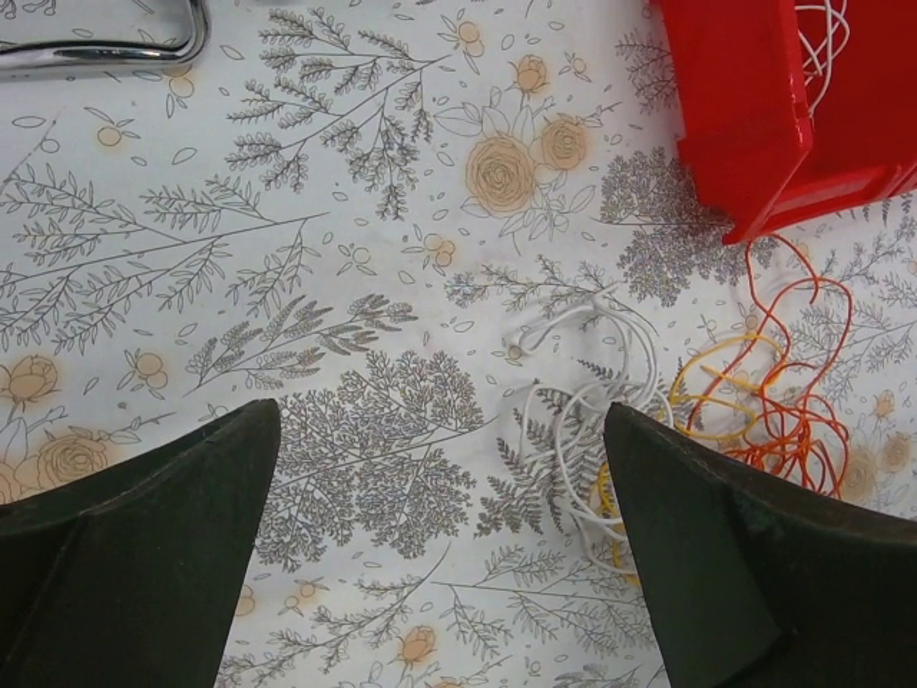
1. In this wrist-cam shot, is the red plastic compartmented tray at column 775, row 165 on the left or the right side of the fingers? Return JSON.
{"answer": "right"}
2. how far ahead of the gripper tips is the red plastic compartmented tray at column 775, row 165 along its axis
Use centimeters. Return JSON.
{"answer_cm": 15.8}
